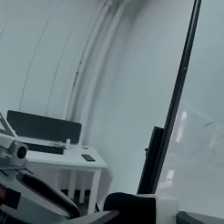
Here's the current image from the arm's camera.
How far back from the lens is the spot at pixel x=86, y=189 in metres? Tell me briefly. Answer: Close to 1.65 m.
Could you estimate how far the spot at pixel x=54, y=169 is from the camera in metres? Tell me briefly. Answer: 1.59 m or so.
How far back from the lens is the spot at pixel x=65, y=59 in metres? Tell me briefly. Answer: Roughly 1.65 m from the viewpoint.
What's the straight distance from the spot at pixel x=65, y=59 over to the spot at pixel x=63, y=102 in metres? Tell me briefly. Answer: roughly 0.49 m
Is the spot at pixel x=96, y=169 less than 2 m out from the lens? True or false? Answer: True
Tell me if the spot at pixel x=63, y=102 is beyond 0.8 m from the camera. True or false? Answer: True
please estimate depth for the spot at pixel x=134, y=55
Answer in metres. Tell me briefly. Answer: 1.46 m from the camera.
